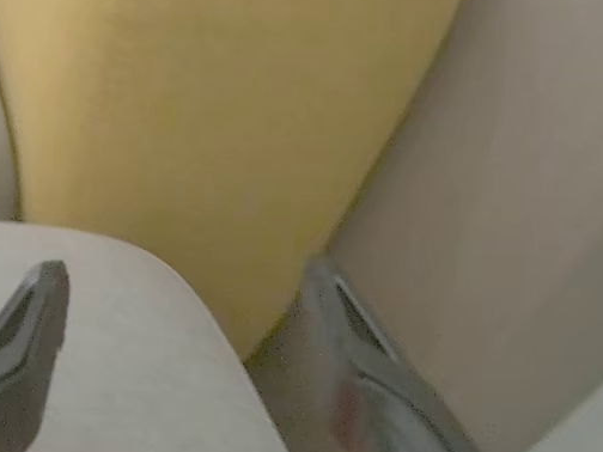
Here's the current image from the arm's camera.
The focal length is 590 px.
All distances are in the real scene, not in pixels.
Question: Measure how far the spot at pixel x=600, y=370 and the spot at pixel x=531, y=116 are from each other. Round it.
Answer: 20cm

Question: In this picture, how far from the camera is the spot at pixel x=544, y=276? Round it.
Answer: 45cm

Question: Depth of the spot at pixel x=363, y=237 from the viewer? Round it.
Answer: 59cm

